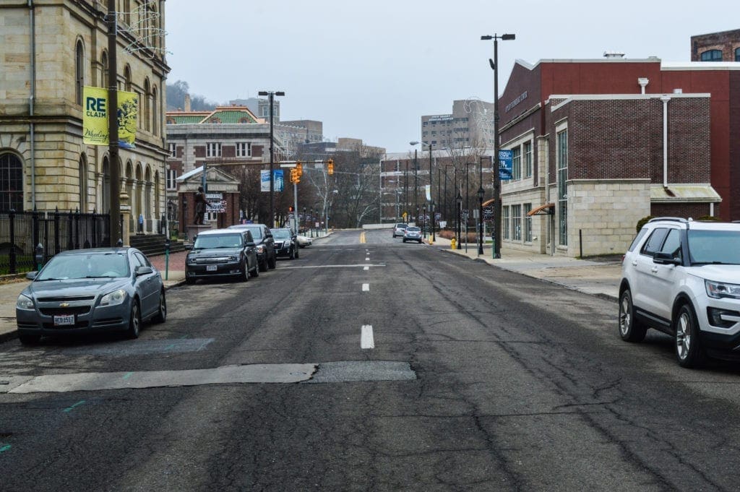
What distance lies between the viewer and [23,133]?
35.8 meters

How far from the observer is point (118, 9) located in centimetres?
4353

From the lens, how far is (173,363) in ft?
34.6

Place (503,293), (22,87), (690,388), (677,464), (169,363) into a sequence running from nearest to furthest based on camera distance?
(677,464) < (690,388) < (169,363) < (503,293) < (22,87)

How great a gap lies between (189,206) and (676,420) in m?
62.4

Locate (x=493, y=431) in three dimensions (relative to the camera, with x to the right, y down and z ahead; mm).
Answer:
(1051, 1574, 6781)

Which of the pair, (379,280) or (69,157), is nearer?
(379,280)

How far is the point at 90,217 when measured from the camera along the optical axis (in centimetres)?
3164

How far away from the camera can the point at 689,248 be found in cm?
1040

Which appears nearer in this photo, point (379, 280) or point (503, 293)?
point (503, 293)

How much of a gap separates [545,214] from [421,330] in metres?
33.5

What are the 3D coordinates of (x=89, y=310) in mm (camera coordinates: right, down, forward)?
(-4348, 999, 12422)

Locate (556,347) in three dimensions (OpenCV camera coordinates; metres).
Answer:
(2.67, 1.46, 11.44)

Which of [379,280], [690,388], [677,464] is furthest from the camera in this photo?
[379,280]

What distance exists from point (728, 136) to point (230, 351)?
38.8m

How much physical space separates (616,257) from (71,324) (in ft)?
95.9

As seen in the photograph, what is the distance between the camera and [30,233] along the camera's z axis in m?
30.5

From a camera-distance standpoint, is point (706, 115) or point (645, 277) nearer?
point (645, 277)

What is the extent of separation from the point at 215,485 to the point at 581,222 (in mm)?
34332

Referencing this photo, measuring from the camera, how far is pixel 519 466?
229 inches

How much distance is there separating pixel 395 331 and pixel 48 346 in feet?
18.2

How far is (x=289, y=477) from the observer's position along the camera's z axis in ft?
18.5

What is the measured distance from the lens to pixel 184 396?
838 cm
